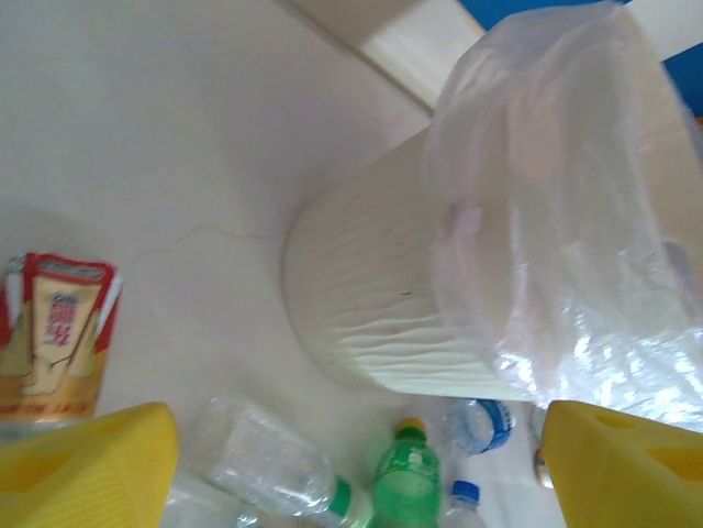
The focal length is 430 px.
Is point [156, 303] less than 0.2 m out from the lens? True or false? False.
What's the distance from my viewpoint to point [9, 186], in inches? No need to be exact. 11 in.
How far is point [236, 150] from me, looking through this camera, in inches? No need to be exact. 16 in.
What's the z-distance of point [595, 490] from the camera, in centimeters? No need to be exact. 7 cm.
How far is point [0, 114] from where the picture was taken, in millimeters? 284 mm.
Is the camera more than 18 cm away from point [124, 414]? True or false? False.
